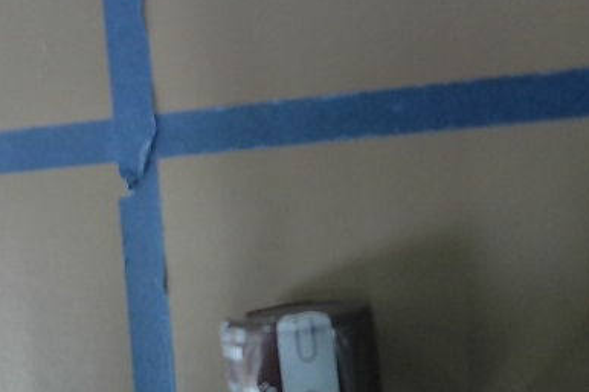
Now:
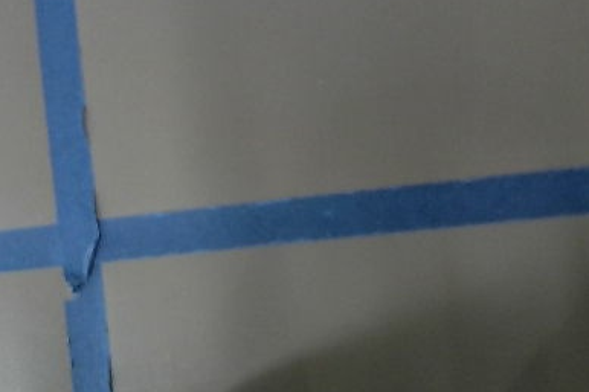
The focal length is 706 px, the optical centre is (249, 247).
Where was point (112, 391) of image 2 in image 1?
[166, 291]
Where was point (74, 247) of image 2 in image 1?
[130, 143]
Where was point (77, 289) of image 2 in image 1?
[132, 185]
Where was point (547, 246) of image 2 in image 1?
out of view
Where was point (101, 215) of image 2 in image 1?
[159, 110]
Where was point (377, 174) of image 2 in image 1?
[451, 67]
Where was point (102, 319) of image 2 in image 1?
[158, 217]
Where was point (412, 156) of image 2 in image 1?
[489, 48]
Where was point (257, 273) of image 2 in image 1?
[320, 171]
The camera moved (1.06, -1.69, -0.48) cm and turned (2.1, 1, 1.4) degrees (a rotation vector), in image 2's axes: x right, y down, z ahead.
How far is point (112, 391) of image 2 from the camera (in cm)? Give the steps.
Same point in image 1: (166, 291)
Lens distortion: small
Without the rotation = (166, 291) rotated by (-2.1, -1, -1.4) degrees = (155, 319)
Disparity in y = 319 - 391 = -72 px
Pixels from centre = 319 - 247 = 72 px
Depth = (focal length * move down - pixels from centre * move ahead) / disparity = (706 * (-1.69) - 72 * (-0.48)) / (-72) = (-1193.14 - (-34.56)) / (-72) = -1158.58 / (-72) = 16.1 cm
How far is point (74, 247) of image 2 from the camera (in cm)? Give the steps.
Same point in image 1: (130, 143)
Lens distortion: small
Without the rotation = (130, 143) rotated by (-2.1, -1, -1.4) degrees = (116, 172)
Disparity in y = 172 - 247 = -75 px
Pixels from centre = 172 - 247 = -75 px
Depth = (focal length * move down - pixels from centre * move ahead) / disparity = (706 * (-1.69) - (-75) * (-0.48)) / (-75) = (-1193.14 - 36) / (-75) = -1229.14 / (-75) = 16.4 cm
